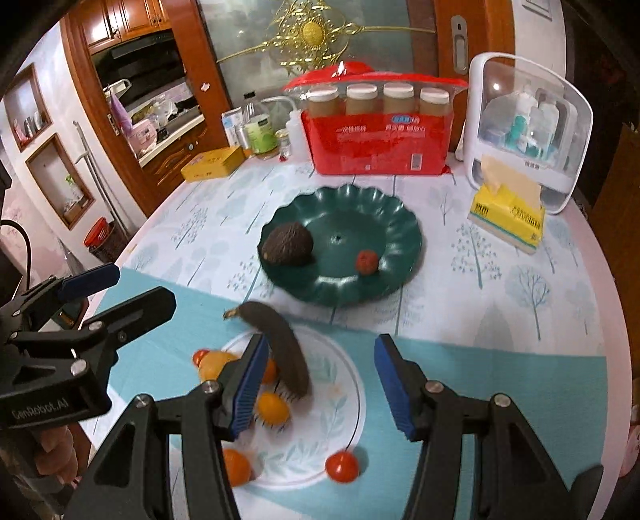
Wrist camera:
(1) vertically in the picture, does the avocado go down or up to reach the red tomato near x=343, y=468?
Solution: Down.
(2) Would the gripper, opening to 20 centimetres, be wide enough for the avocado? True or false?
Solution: True.
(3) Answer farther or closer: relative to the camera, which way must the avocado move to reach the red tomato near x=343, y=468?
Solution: Closer.
